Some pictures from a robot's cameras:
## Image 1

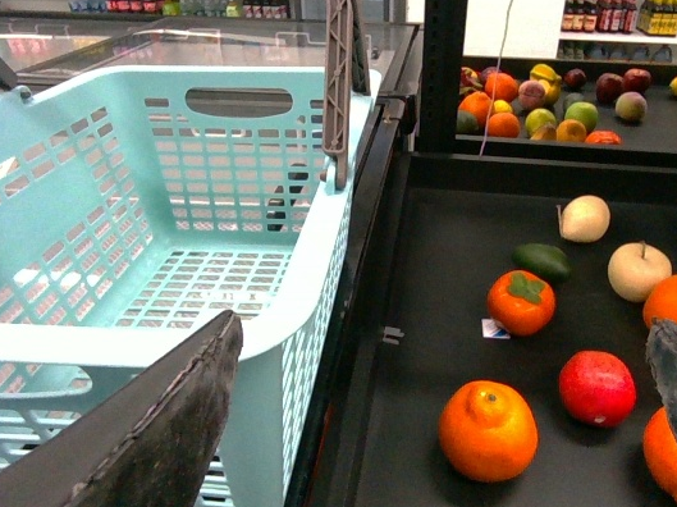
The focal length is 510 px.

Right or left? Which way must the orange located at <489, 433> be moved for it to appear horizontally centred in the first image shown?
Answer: left
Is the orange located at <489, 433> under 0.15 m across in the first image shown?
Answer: yes
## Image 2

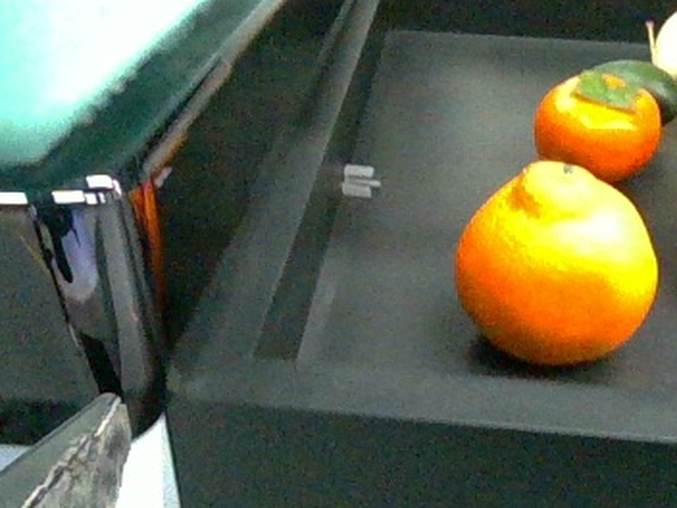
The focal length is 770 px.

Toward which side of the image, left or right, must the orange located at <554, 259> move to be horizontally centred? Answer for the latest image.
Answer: left
